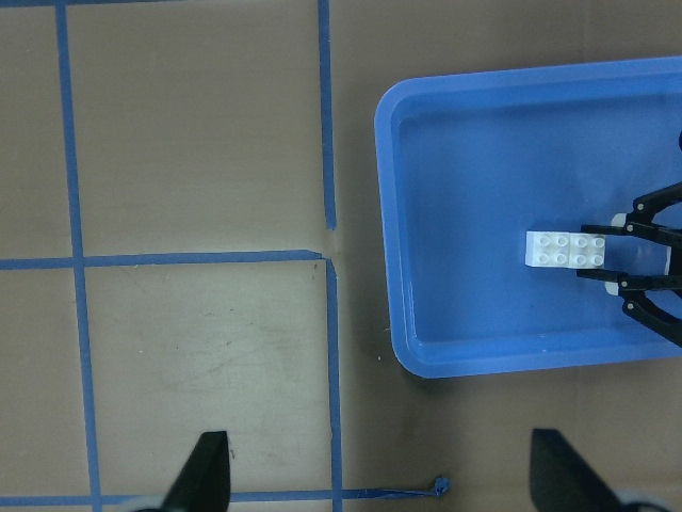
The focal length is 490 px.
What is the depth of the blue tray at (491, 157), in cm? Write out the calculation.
Real size ~ 26.5 cm
Edge pixels: (526, 70), (550, 367)
Apparent size = sqrt((550 - 526)**2 + (367 - 70)**2) = 298 px
Depth = focal length * real size / apparent size = 490 * 26.5 / 298 = 43.6 cm
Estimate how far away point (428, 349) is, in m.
0.473
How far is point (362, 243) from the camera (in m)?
0.472
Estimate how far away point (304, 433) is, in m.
0.489
